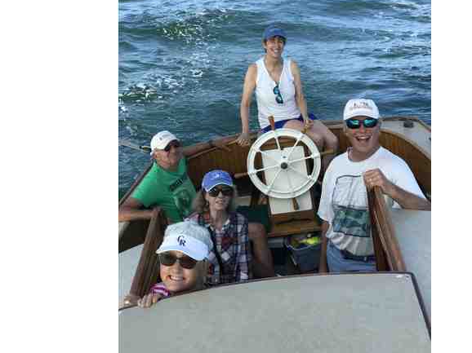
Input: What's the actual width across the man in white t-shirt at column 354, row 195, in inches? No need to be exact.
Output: 20 inches
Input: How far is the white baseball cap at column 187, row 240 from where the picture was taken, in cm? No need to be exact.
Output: 357 centimeters
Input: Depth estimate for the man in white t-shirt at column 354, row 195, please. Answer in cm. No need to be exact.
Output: 423 centimeters
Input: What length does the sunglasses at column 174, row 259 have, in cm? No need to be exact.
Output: 14 centimeters
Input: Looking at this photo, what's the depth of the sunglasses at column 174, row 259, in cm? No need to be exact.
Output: 350 centimeters
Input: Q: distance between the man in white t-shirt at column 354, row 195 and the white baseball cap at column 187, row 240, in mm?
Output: 985 millimeters
